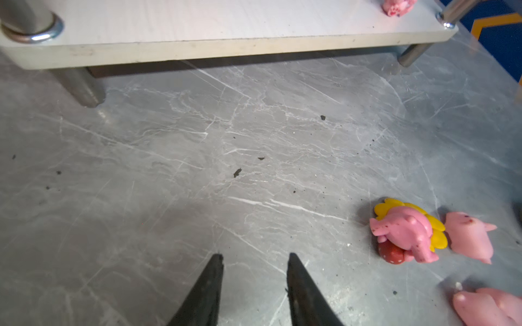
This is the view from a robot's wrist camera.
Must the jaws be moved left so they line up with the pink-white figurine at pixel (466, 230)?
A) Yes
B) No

B

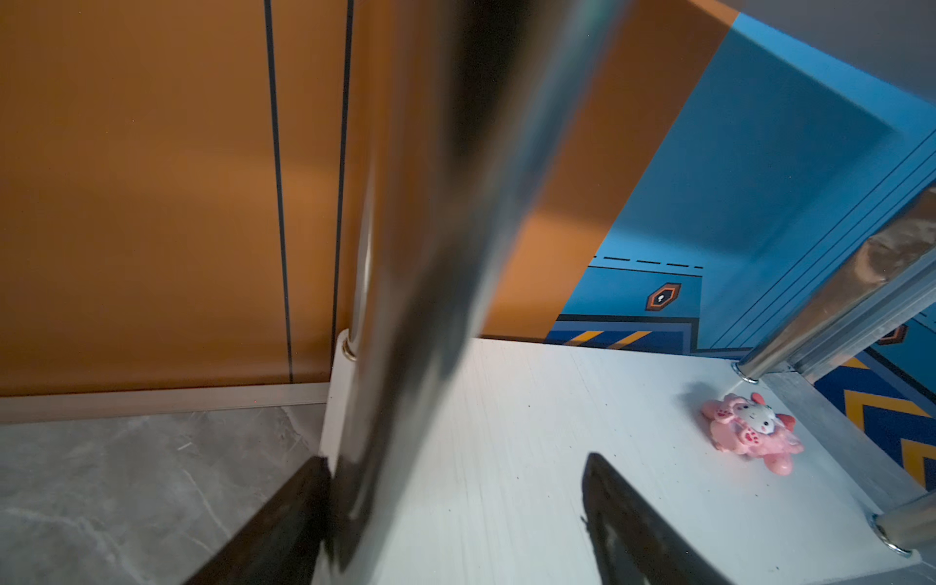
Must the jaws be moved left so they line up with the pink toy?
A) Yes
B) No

B

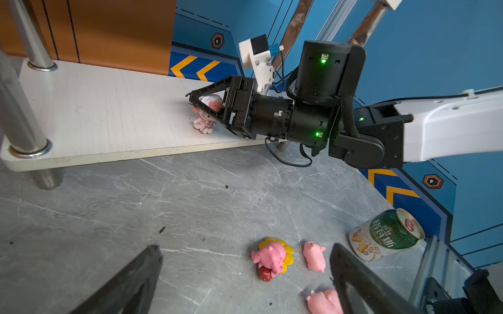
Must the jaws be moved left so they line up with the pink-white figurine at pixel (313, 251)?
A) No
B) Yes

A

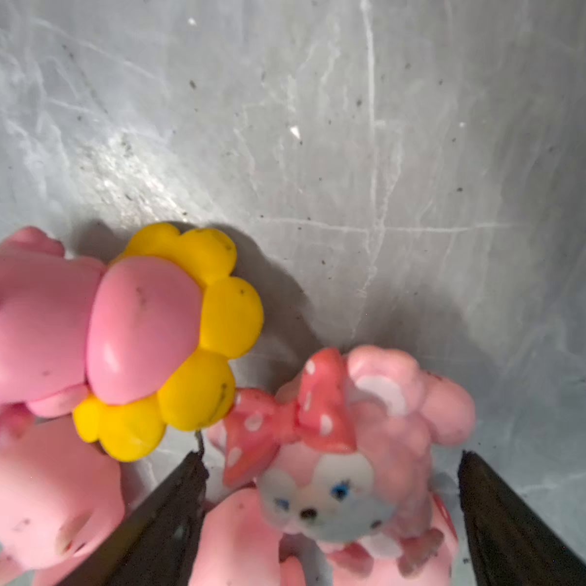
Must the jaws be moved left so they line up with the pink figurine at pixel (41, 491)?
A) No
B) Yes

B

